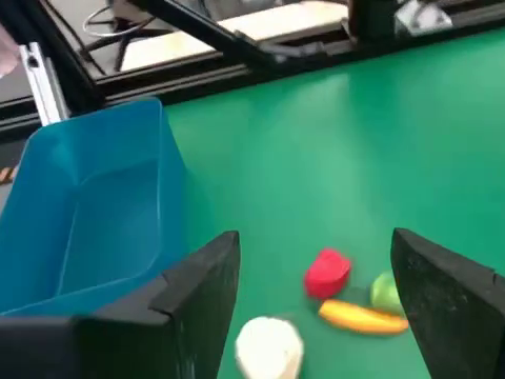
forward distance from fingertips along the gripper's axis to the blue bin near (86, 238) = 7.3 inches
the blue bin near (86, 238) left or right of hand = Left
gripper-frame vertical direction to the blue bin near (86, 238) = Down
